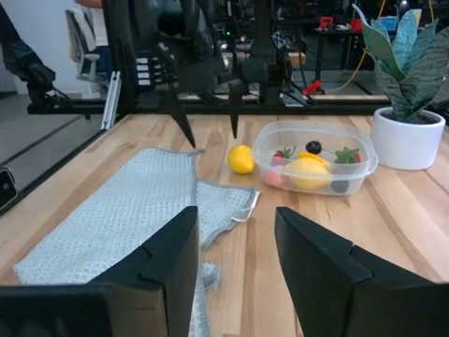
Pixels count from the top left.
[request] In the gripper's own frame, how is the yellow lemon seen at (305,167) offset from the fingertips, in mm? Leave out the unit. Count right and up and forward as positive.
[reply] 102, -79, 266
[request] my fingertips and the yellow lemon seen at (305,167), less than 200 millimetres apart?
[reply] No.
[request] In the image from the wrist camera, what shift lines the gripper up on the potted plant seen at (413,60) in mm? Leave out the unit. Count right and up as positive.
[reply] 255, 48
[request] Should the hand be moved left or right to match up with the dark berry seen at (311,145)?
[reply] right
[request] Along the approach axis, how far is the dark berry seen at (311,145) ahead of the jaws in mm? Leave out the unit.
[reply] 380
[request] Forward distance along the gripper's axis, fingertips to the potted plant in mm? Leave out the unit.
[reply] 335
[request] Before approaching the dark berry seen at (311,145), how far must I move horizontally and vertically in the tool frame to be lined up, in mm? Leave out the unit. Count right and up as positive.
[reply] 145, -85
